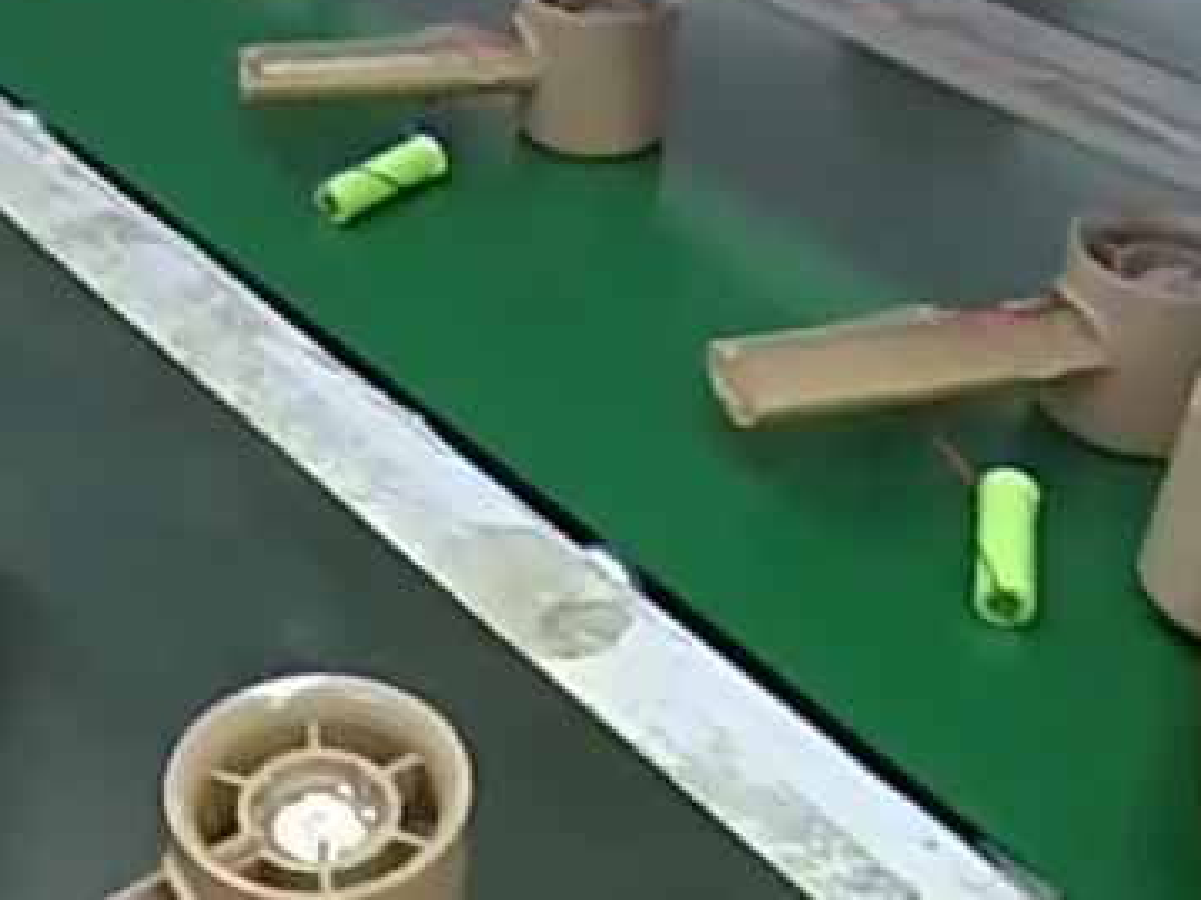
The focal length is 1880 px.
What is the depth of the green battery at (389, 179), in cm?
65.4
